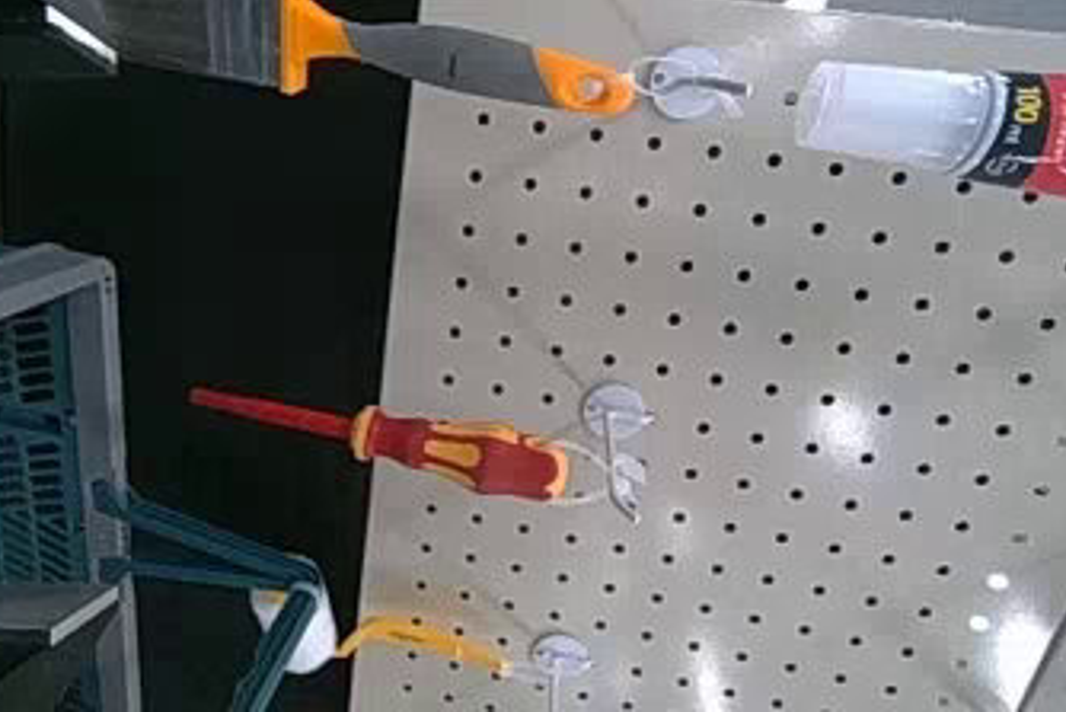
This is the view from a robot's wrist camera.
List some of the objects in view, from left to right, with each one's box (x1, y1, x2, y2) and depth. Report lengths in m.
1. red yellow screwdriver: [191, 390, 568, 501], 0.311 m
2. white hook: [530, 632, 594, 712], 0.440 m
3. white hook: [581, 383, 654, 524], 0.386 m
4. white hook: [629, 48, 753, 121], 0.252 m

